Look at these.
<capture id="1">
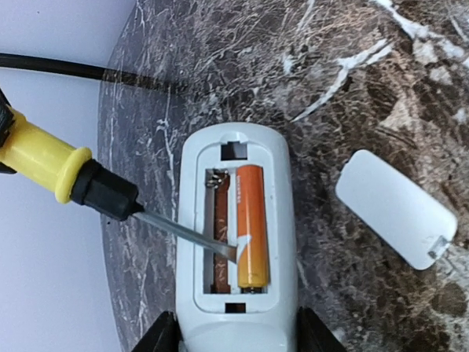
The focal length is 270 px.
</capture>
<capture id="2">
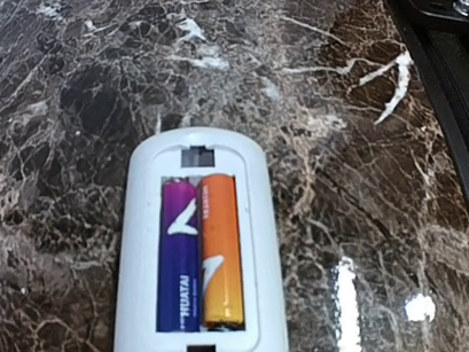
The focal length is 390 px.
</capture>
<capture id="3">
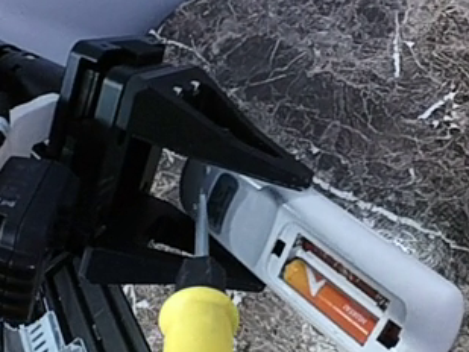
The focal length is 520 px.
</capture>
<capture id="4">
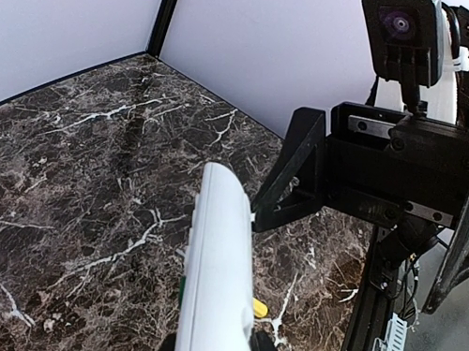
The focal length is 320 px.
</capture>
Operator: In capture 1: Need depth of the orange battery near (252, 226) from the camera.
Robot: Its depth is about 8.8 centimetres.
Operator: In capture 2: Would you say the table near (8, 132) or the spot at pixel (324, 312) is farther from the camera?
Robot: The table near (8, 132) is the farther one.
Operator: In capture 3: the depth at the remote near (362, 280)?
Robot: 18.1 centimetres or so.
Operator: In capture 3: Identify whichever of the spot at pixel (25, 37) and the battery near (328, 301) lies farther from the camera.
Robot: The spot at pixel (25, 37), I'd say.
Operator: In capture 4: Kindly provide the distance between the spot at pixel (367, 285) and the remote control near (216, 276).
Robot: approx 53.2 centimetres
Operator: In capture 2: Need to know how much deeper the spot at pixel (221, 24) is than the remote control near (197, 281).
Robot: I'd say 9.1 centimetres.
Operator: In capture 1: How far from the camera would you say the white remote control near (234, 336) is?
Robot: Looks like 7.6 centimetres.
